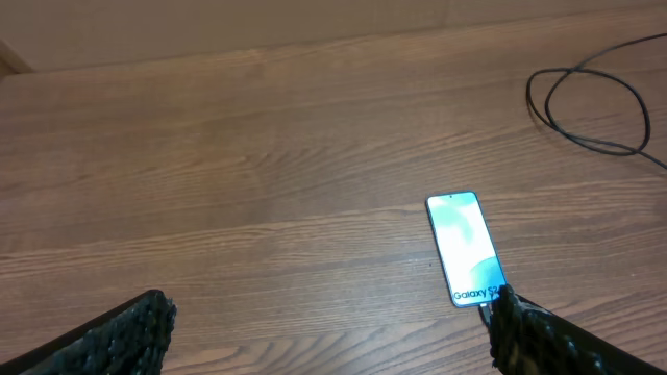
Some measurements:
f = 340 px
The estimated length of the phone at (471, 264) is 157 millimeters.
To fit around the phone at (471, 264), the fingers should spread 76 millimeters.
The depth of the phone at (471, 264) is 457 millimeters.
